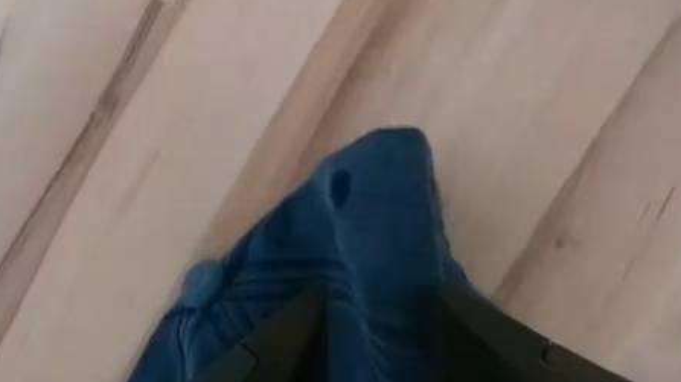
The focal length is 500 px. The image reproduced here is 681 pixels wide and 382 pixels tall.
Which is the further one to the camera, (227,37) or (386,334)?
(227,37)

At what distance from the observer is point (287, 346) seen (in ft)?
0.239

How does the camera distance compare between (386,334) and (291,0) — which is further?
(291,0)

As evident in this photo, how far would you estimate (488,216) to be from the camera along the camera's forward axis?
160mm

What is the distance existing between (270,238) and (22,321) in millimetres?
95

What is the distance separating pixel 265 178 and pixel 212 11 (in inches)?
2.19

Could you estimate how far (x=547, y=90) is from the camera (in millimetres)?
158

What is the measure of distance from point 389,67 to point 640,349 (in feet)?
0.407

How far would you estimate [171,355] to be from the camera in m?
0.153

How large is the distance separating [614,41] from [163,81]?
0.144 metres

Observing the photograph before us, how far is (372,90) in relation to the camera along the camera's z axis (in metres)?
0.159

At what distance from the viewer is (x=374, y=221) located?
0.122m

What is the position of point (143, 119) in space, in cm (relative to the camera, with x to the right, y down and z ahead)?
(-6.4, -2.3, 16.1)

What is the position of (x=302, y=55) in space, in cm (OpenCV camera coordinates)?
(-1.2, -4.3, 16.0)

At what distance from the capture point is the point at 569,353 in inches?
2.75

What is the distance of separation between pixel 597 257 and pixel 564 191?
0.081ft

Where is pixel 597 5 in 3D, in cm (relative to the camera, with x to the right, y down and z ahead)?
(8.0, -5.8, 15.7)

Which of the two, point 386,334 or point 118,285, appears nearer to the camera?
point 386,334

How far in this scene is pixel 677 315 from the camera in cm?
15.9

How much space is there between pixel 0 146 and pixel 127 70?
0.050 metres

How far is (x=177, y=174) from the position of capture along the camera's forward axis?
162 mm
